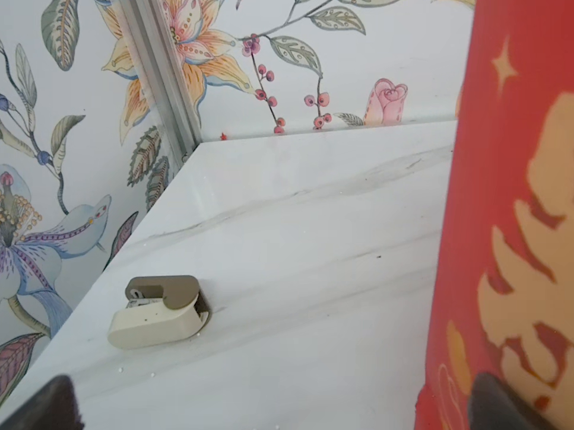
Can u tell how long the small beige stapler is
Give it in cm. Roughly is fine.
around 6 cm
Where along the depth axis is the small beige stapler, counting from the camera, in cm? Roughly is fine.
around 26 cm
